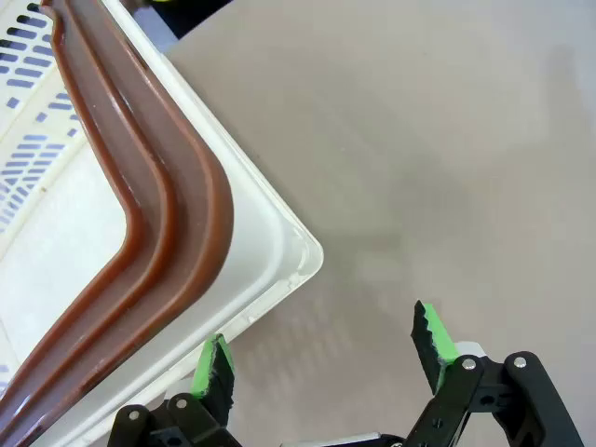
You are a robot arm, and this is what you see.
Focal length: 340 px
Between point x=496, y=296 and point x=204, y=65, the one closer to the camera is point x=496, y=296.
The straight-line distance between point x=365, y=142 and point x=18, y=185 is 338 mm.
The photo places point x=69, y=268 at a depth of 281 mm.
